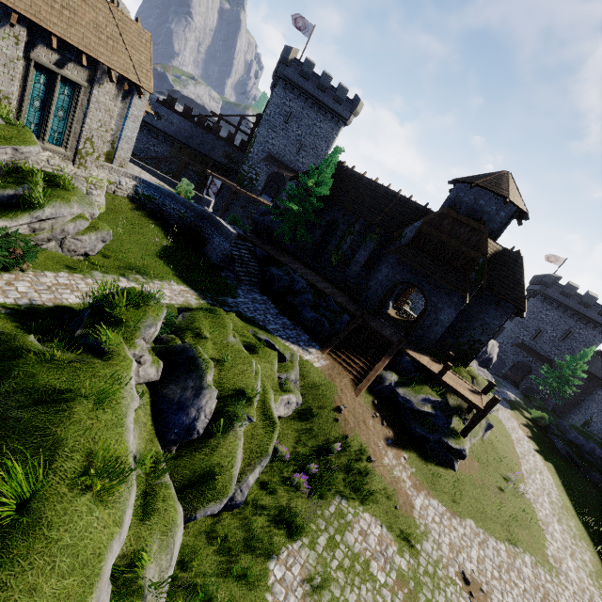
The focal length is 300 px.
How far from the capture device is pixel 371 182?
88.4ft

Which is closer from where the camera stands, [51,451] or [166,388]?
[51,451]

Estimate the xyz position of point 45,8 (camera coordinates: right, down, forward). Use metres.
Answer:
(-11.24, -12.85, 13.24)

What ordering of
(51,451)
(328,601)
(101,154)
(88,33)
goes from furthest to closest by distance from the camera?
1. (101,154)
2. (88,33)
3. (328,601)
4. (51,451)

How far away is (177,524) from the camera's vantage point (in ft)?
24.2

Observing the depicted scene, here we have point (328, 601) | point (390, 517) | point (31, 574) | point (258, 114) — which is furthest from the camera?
point (258, 114)

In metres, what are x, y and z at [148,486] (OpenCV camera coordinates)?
(-3.80, 4.61, 7.48)

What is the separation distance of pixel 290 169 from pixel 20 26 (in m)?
31.6

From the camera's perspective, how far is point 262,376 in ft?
41.6

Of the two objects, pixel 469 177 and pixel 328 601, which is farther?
pixel 469 177

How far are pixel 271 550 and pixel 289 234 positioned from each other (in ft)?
69.5

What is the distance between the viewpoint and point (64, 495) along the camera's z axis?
15.8 ft

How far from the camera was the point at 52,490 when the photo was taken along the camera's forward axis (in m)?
4.72

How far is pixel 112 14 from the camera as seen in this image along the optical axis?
1567 cm

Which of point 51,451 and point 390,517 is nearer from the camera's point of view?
point 51,451

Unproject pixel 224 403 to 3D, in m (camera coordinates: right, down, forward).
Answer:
(-2.62, 3.49, 10.30)

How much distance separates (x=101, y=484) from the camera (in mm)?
5156

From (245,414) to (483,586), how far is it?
11.9m

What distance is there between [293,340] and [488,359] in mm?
21899

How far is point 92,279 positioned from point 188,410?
7.31 metres

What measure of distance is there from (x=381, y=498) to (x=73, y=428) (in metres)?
12.3

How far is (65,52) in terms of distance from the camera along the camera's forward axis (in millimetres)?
14492

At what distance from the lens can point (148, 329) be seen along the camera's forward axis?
30.2ft
